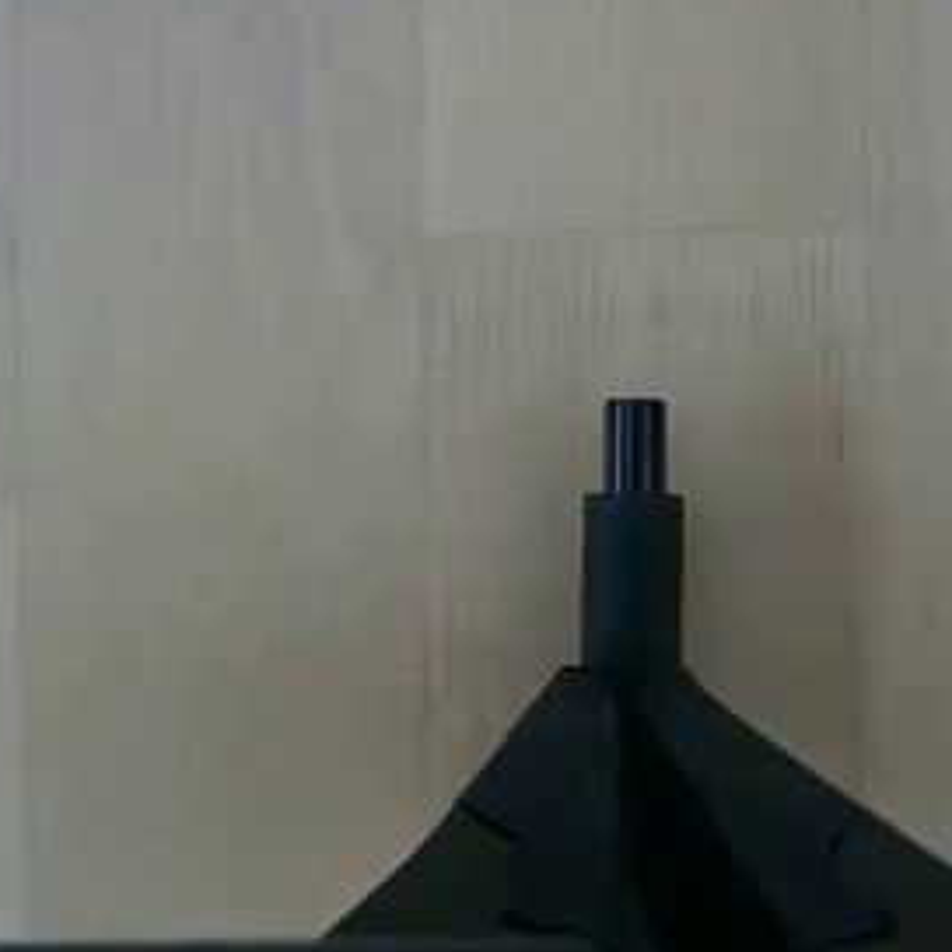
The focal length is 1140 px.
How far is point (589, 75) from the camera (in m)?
0.118
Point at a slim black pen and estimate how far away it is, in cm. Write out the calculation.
Location: (635, 530)
Endpoints: (630, 660), (636, 397)
Size in pixels = sqrt((636 - 630)^2 + (660 - 397)^2) = 263 px
Real size ≈ 2.6 cm
Distance from the camera = focal length * real size / size in pixels = 1140 * 2.6 / 263 = 11.3 cm
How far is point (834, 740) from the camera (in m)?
0.117
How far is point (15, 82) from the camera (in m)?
0.124
